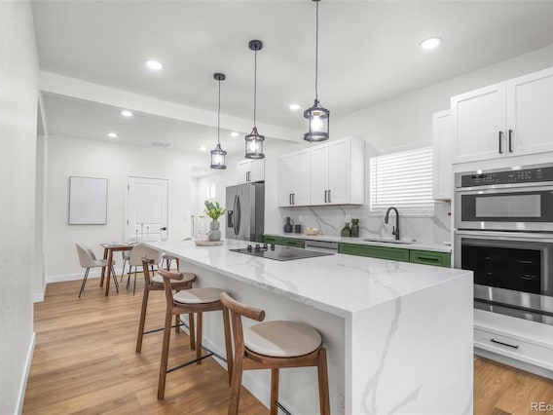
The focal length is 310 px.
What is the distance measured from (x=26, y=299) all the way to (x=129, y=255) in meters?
2.94

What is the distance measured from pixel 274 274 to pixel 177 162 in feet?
20.0

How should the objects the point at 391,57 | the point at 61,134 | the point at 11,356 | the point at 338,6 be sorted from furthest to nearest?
the point at 61,134 → the point at 391,57 → the point at 338,6 → the point at 11,356

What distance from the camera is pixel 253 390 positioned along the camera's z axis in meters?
2.09

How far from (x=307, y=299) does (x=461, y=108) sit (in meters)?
2.55

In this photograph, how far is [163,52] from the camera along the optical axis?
2.87 metres

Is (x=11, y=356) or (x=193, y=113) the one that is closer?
(x=11, y=356)

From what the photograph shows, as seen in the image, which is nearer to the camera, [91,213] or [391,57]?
[391,57]

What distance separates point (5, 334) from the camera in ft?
4.85

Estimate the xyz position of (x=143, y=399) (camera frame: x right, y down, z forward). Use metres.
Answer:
(-0.88, 1.28, 2.06)

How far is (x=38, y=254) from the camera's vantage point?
14.2 feet

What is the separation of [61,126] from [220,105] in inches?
116

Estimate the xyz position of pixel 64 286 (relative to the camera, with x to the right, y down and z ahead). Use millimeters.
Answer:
(-3595, 1350, 5290)

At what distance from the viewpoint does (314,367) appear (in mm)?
1618

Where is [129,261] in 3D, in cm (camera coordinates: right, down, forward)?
(-231, 85, 489)

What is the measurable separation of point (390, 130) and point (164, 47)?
2823mm

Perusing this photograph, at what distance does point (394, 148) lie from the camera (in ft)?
12.9

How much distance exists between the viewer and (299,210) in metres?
5.43

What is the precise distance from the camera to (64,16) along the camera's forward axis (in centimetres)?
238

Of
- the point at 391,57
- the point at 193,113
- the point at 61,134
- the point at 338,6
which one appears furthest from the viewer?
the point at 61,134

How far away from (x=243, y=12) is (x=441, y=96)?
94.3 inches

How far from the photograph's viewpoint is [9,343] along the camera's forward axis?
5.22 ft

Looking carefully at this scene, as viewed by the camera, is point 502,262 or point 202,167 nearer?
point 502,262
